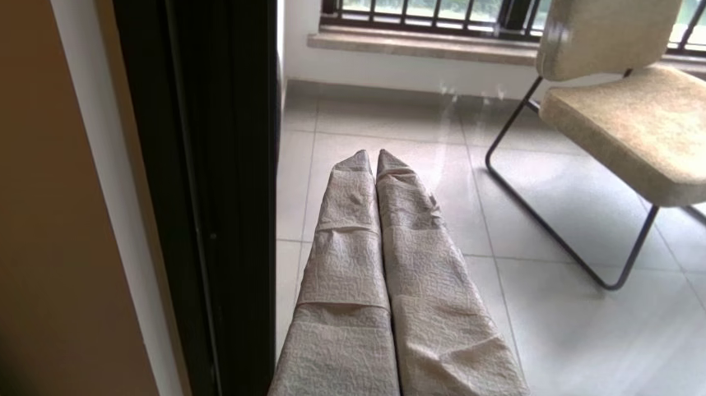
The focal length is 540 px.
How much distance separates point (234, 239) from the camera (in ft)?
2.167

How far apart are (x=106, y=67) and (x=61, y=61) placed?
7.1cm

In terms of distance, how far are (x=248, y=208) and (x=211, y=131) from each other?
112 mm

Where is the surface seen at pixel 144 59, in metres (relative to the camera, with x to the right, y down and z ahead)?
(-0.171, -0.113, 0.435)

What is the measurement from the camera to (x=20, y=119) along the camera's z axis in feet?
1.237

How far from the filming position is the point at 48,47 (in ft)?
1.122

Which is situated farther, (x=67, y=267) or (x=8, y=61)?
(x=67, y=267)

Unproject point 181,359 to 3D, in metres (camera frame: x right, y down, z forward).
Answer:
(-0.231, 0.219, 0.714)

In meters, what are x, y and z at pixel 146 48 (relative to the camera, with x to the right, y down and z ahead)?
(-0.166, -0.120, 0.429)

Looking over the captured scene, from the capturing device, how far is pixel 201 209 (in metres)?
0.615

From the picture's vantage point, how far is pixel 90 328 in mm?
536

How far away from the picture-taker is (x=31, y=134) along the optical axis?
385mm

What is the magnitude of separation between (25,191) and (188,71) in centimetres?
17.8

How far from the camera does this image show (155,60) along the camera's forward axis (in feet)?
1.429

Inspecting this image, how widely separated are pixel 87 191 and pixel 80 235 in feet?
0.176

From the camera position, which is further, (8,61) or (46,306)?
(46,306)

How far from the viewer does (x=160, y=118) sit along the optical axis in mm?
472

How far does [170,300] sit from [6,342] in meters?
0.176

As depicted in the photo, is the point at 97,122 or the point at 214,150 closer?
the point at 97,122

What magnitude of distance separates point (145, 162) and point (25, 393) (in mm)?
351

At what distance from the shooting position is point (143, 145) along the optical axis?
0.490 m
